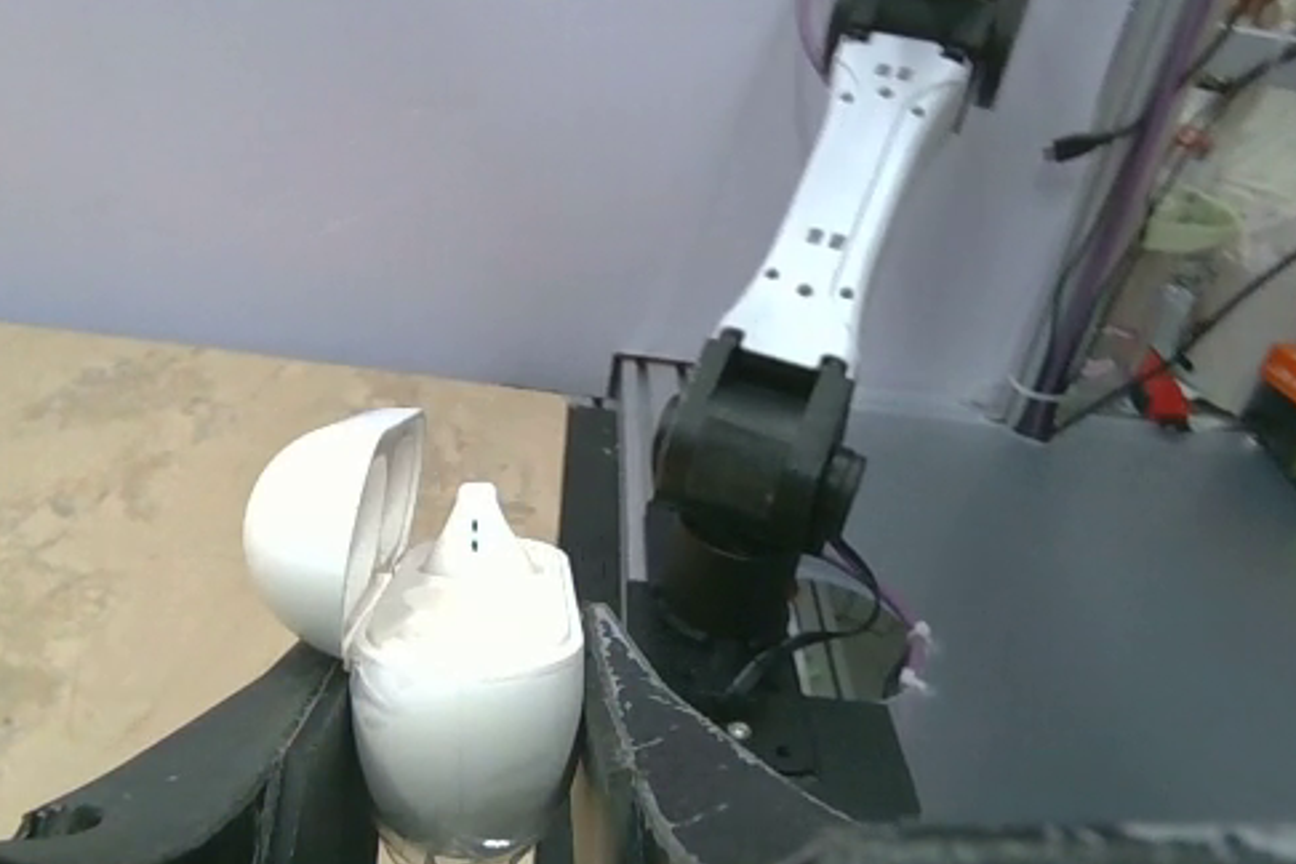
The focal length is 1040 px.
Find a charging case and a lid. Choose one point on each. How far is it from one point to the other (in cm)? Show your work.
Charging case: pixel (457, 636), depth ~ 10.4 cm
Lid: pixel (334, 502), depth ~ 10.5 cm
Gap across the image ~ 1.8 cm
Depth gap = 10.5 - 10.4 = 0.1 cm
Distance = sqrt(gap across the image**2 + depth gap**2) = sqrt(1.8**2 + 0.1**2) = 1.8 cm
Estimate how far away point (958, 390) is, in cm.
76.8
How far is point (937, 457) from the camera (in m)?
0.703
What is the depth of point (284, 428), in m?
0.657
